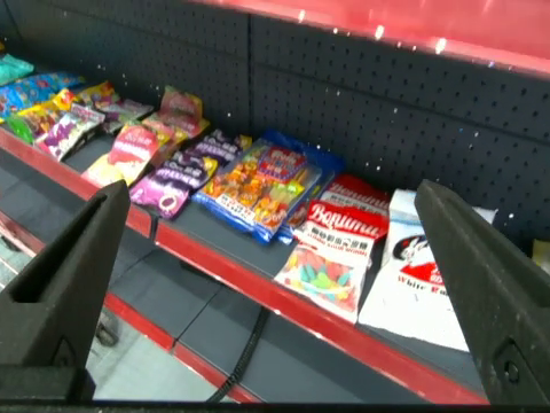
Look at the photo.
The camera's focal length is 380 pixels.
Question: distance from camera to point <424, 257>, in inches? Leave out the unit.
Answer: 22.0

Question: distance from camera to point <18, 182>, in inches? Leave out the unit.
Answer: 50.1

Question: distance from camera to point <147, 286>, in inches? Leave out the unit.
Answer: 40.2

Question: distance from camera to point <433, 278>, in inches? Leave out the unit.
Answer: 21.4

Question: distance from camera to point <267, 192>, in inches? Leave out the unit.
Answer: 25.7

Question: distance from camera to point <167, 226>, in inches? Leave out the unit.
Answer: 25.1

